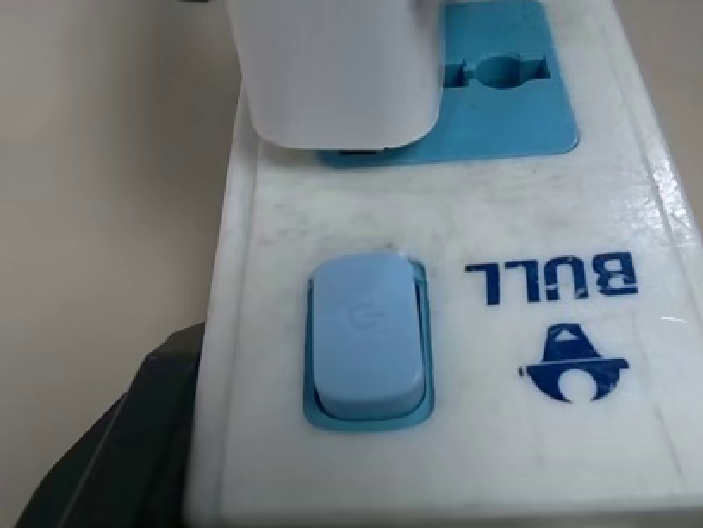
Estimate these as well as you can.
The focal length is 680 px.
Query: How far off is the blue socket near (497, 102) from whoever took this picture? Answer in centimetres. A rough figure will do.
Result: About 9 centimeters
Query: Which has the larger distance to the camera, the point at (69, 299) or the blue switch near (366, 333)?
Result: The point at (69, 299)
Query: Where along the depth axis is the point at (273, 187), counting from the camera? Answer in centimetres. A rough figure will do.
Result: About 8 centimeters
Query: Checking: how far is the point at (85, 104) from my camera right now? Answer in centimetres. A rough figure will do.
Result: About 15 centimeters
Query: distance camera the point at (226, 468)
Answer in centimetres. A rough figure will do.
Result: About 6 centimeters
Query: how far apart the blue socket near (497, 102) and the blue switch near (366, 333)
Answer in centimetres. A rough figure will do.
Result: About 4 centimeters
